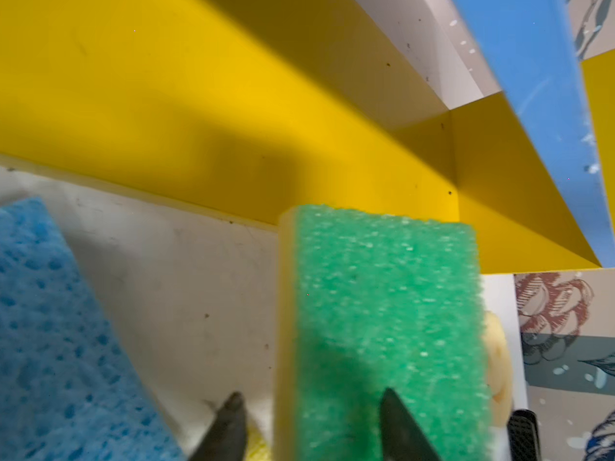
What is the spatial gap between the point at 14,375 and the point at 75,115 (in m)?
0.079

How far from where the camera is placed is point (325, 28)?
0.771ft

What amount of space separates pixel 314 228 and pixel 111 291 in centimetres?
8.6

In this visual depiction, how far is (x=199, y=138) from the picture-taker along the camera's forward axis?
5.90 inches

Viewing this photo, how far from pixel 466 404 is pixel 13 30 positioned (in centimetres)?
18.6

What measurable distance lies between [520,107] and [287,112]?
14.6 centimetres

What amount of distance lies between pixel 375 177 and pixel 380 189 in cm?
1.0

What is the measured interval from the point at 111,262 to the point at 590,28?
2.451 feet

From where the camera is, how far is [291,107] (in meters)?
0.197

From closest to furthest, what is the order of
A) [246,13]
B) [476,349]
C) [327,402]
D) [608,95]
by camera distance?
[327,402] < [476,349] < [246,13] < [608,95]

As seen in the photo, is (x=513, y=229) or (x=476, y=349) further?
(x=513, y=229)

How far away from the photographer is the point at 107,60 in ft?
0.406

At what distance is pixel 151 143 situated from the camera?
0.133 metres

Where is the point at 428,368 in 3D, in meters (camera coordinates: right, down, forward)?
(0.038, 0.041, 0.106)

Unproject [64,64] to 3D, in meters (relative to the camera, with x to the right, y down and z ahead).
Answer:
(-0.085, -0.055, 0.114)

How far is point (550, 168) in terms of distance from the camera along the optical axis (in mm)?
93

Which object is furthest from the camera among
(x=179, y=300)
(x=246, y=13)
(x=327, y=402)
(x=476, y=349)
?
(x=246, y=13)

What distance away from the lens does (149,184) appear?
0.132m

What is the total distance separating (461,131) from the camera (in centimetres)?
40.6

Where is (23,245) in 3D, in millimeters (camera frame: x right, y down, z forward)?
(-85, 4, 99)

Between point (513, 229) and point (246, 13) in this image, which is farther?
point (513, 229)

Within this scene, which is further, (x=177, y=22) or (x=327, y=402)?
(x=177, y=22)

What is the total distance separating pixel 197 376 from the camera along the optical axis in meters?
0.148
